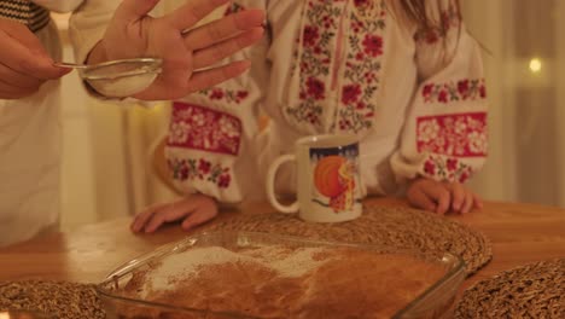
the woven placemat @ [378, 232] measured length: 0.33m
